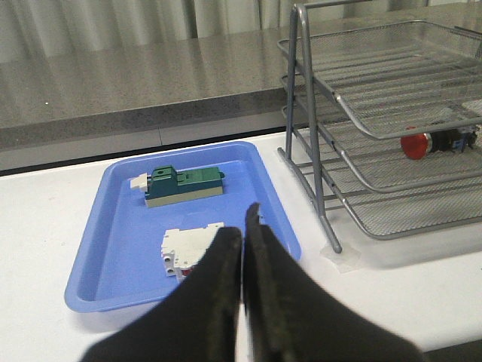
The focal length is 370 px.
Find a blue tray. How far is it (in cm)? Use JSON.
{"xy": [117, 269], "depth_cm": 46.1}
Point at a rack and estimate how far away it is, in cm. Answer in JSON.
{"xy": [373, 86], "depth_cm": 49.2}
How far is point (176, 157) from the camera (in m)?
0.66
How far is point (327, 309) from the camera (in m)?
0.07
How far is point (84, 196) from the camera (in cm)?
62.3
